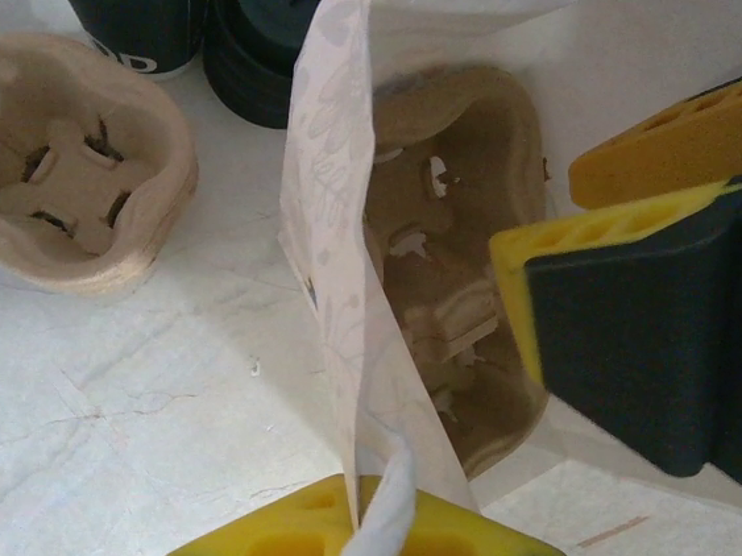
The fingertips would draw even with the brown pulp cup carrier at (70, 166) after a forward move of 8.1 in.
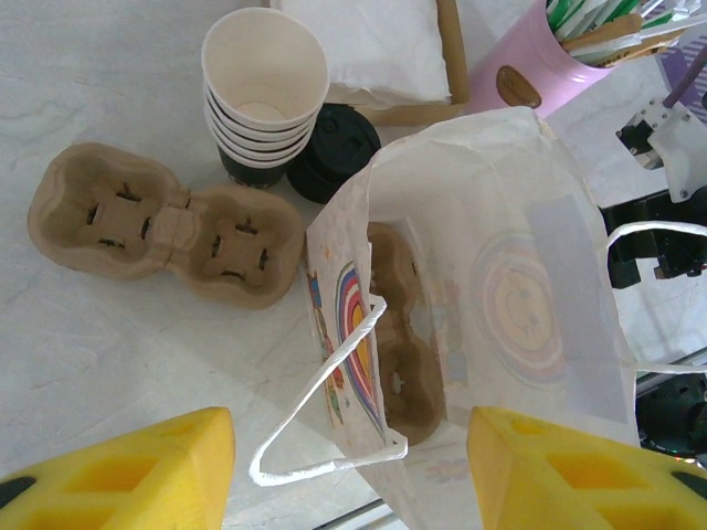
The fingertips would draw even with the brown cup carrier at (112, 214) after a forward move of 12.0 in.
